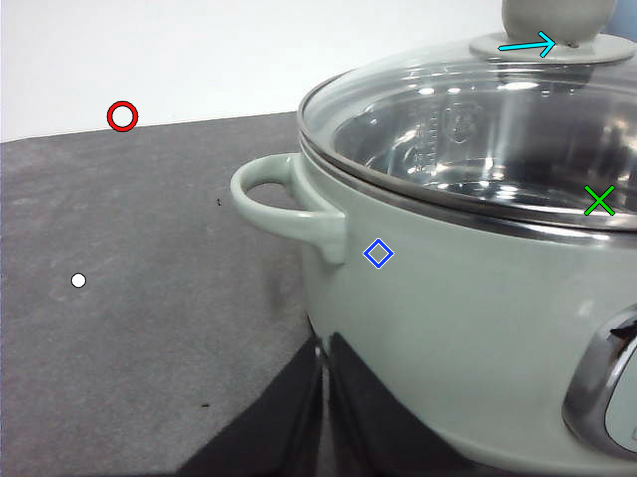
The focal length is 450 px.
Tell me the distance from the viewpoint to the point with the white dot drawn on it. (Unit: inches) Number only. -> 14.2
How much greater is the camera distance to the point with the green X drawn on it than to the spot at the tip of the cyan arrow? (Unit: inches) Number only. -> 4.7
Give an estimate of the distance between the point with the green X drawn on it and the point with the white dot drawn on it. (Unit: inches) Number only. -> 15.5
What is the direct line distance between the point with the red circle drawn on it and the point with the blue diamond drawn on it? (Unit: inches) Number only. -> 24.8
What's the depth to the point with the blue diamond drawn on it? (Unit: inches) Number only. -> 6.8
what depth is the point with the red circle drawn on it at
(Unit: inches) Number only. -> 26.6
